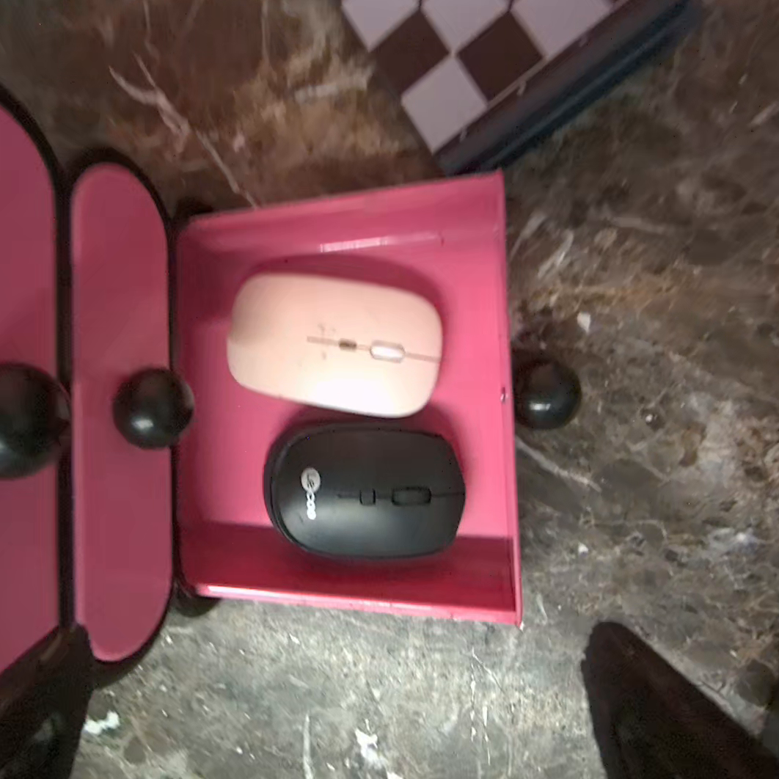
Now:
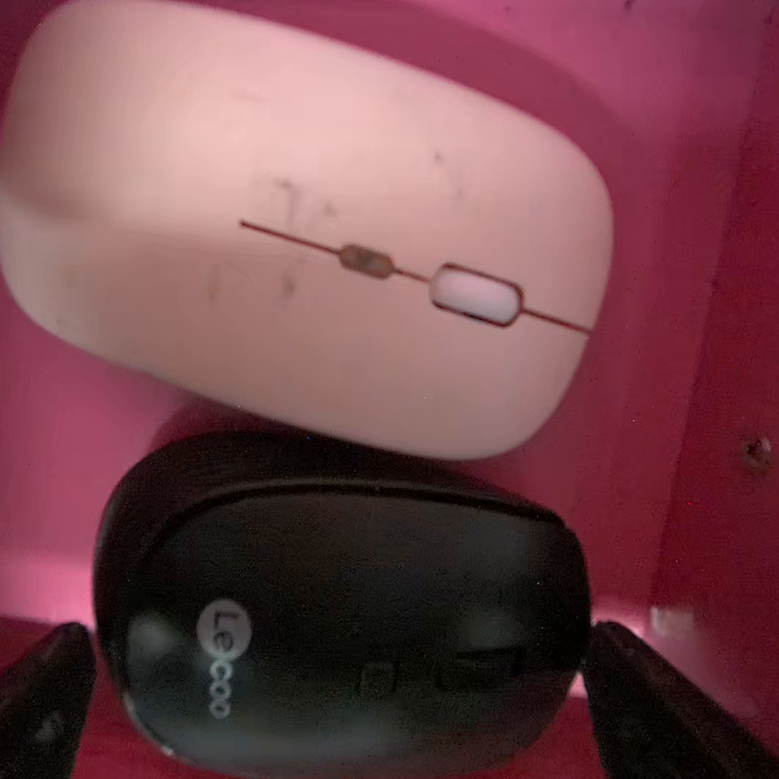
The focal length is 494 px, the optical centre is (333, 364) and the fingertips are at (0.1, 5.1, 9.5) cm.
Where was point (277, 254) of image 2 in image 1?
[319, 346]
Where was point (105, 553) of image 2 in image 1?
[266, 465]
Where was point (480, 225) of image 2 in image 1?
[384, 328]
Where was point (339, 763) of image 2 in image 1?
[358, 538]
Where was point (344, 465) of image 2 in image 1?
[351, 420]
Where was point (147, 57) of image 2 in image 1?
[276, 291]
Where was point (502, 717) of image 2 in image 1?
[428, 523]
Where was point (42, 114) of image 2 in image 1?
[244, 312]
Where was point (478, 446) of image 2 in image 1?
[397, 407]
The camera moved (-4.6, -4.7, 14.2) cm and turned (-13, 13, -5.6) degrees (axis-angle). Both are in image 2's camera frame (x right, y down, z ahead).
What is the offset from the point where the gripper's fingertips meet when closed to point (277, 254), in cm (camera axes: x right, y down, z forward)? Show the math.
Same point in image 1: (319, 346)
Lens distortion: small
Corrected for the turn = (319, 346) rotated by (13, -13, 5.6) degrees = (209, 221)
Parallax in x = 209 − 277 = -68 px
Pixels from centre = 209 − 333 = -124 px
Depth = (focal length × move right − pixels from centre × move ahead) ÷ parallax = (494 × (-4.6) − (-124) × 14.2) ÷ (-68) = (-2272.4 − (-1760.8)) ÷ (-68) = -511.6 ÷ (-68) = 7.5 cm
Right of the camera = (x − centre x) × depth ÷ focal length = (277 − 333) × 7.5 ÷ 494 = -0.9 cm
Down from the camera = (y − centre y) × depth ÷ focal length = (254 − 364) × 7.5 ÷ 494 = -1.7 cm
From the fingertips = (right, down, depth) − fingertips = (-0.9, -1.7, 7.5) − (0.1, 5.1, 9.5) = (-1.0, -6.8, -2.0) cm
Is that point where the fingertips would close? no
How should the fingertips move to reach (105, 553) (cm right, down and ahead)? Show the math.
Same point in image 1: (266, 465)
Lens distortion: small
Corrected for the turn = (266, 465) rotated by (13, -13, 5.6) degrees = (144, 341)
Parallax in y = 341 − 553 = -212 px
Pixels from centre = 341 − 364 = -23 px
Depth = (focal length × move down − pixels from centre × move ahead) ÷ parallax = (494 × (-4.7) − (-23) × 14.2) ÷ (-212) = (-2321.8 − (-326.6)) ÷ (-212) = -1995.2 ÷ (-212) = 9.4 cm
Right of the camera ≈ -4.3 cm
Down from the camera ≈ 3.3 cm
From the fingertips = (right, down, depth) − fingertips = (-4.3, 3.3, 9.4) − (0.1, 5.1, 9.5) = (-4.4, -1.8, -0.1) cm
Is that point where the fingertips would close? maybe
